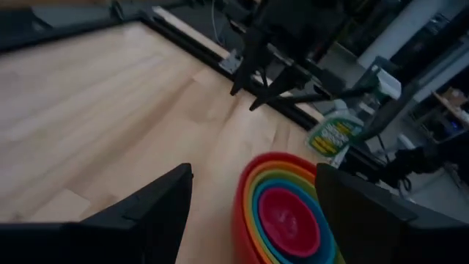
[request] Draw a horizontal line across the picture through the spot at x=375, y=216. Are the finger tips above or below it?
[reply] The finger tips appear above the spot at x=375, y=216 in the picture.
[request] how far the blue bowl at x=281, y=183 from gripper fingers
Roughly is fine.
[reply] The separation between the fingertips and the blue bowl at x=281, y=183 measures 33 centimetres.
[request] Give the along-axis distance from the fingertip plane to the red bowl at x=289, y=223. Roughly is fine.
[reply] Depth-wise, along the approach, the red bowl at x=289, y=223 lies in front of the fingers by 24 centimetres.
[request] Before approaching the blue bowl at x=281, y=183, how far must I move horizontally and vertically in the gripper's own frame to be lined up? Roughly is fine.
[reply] The in-plane displacement from the gripper axis to the blue bowl at x=281, y=183 amounts to 7 centimetres right and 17 centimetres down.
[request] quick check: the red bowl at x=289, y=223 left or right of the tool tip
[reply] In the photo, the red bowl at x=289, y=223 is found to the right of the gripper.
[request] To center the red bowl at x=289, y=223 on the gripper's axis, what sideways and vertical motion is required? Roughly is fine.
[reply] The alignment correction needed for the red bowl at x=289, y=223 in the gripper's own frame is 8 centimetres right and 23 centimetres down.
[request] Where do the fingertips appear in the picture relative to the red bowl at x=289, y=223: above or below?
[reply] In the picture, the fingertips are above the red bowl at x=289, y=223.
